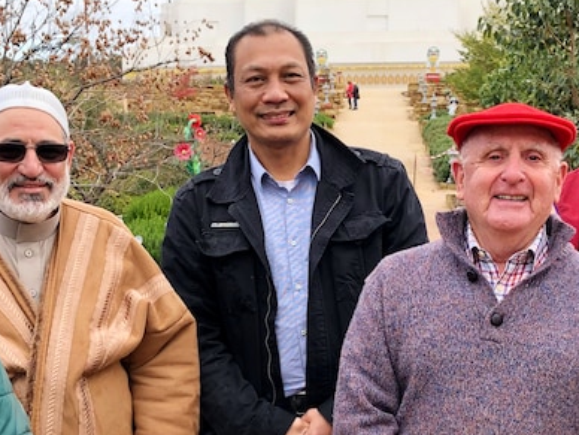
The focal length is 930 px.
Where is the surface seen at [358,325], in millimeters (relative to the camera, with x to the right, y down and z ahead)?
(173, 267, 2280)

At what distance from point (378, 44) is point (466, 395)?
48.2 meters

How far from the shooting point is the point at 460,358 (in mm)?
2101

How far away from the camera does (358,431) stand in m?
2.16

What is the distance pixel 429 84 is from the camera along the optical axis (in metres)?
32.3

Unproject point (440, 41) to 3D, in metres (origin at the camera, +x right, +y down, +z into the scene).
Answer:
(7.88, -9.09, 48.67)

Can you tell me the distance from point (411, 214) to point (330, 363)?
1.83 feet

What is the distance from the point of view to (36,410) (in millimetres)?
2424

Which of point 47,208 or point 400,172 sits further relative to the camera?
point 400,172

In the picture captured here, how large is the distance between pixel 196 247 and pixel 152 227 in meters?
6.17

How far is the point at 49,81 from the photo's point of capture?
29.1ft

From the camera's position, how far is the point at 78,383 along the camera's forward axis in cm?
247

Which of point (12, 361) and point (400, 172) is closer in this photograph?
point (12, 361)

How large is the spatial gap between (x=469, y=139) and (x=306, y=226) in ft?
2.49

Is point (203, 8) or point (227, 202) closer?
point (227, 202)

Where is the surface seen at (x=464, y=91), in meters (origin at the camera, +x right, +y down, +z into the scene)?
(4.82, -3.42, 25.59)

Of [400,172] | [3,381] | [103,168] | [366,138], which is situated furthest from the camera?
[366,138]

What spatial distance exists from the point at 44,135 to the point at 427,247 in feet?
3.52

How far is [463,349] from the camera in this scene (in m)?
2.11

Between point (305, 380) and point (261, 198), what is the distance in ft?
1.94

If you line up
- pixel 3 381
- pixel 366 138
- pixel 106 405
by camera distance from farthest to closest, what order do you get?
pixel 366 138
pixel 106 405
pixel 3 381

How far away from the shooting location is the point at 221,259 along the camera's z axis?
2.85m

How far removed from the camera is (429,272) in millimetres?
2250
